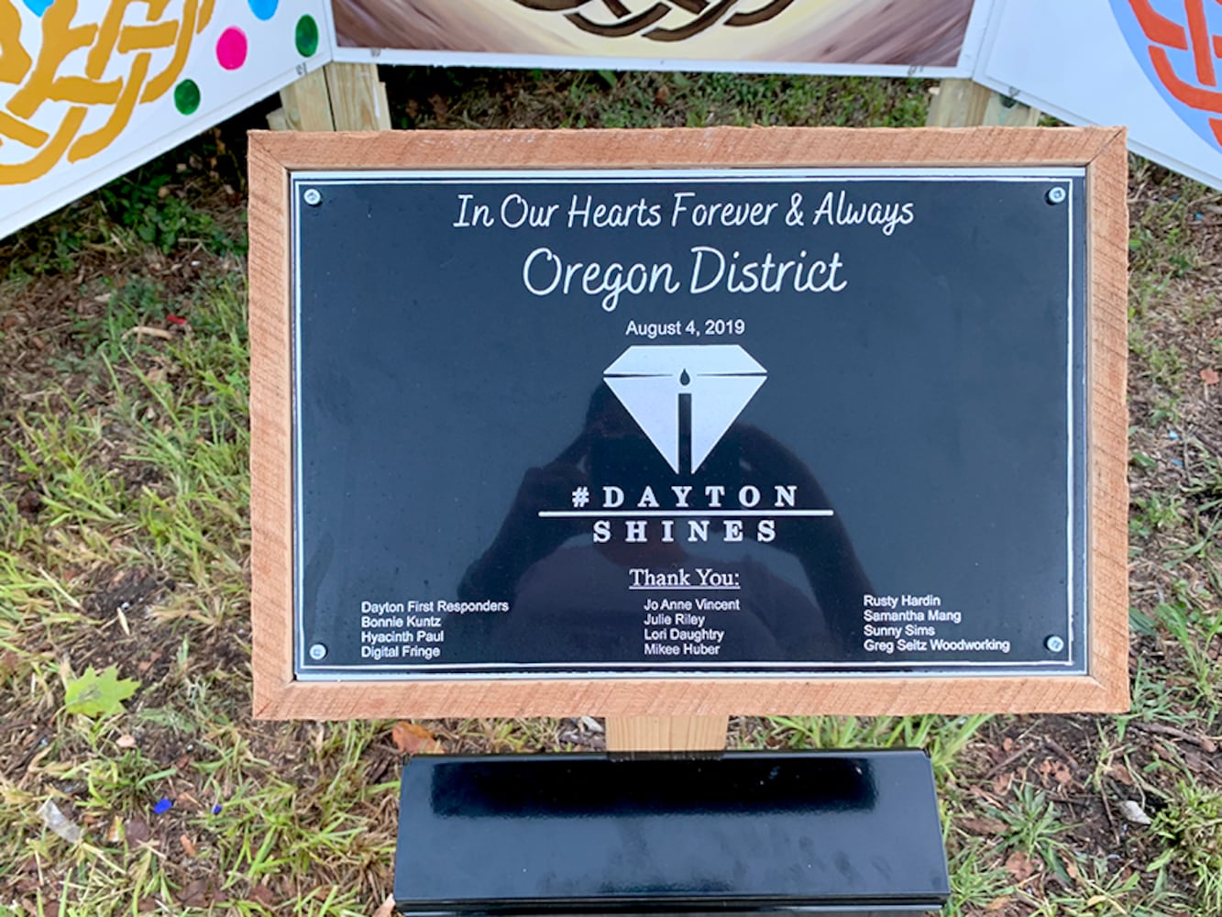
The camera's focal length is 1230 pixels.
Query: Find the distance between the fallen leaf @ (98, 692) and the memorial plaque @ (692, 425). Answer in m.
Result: 0.716 m or so.
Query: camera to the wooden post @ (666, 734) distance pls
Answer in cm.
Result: 84.9 cm.
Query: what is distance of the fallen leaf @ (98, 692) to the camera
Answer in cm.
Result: Estimated at 117.1 cm.
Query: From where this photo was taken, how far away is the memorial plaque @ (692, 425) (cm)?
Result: That's 76.7 cm.
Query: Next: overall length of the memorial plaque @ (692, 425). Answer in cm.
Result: Probably 53.8 cm.
